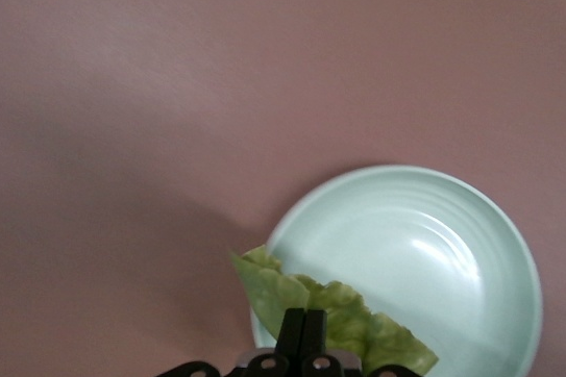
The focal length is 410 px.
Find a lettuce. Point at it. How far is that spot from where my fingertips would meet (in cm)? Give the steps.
Where the fingertips would meet: pixel (305, 345), depth ≈ 16.4 cm
Lettuce: pixel (348, 315), depth ≈ 16.5 cm
Ahead = object depth − fingertip depth = 16.5 − 16.4 = 0.1 cm
Right of the fingertips ≈ 1.8 cm
Down from the fingertips ≈ -1.2 cm
Distance = √(ahead² + right² + down²) = √(0.1² + 1.8² + (-1.2)²) = 2.2 cm
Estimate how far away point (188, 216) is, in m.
0.301
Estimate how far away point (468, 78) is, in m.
0.301
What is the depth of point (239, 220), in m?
0.301
